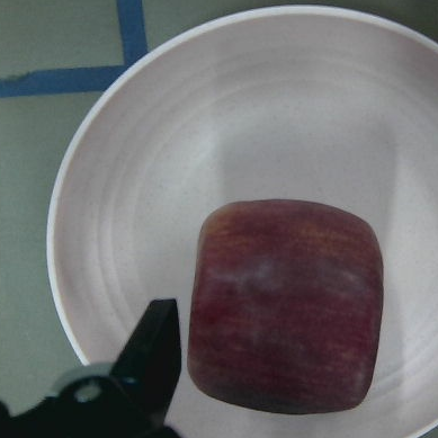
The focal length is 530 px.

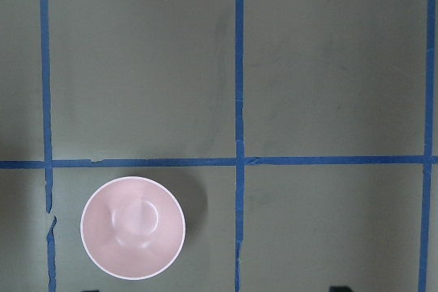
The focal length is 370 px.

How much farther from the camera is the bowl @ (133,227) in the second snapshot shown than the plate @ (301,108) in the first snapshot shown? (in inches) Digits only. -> 10.2
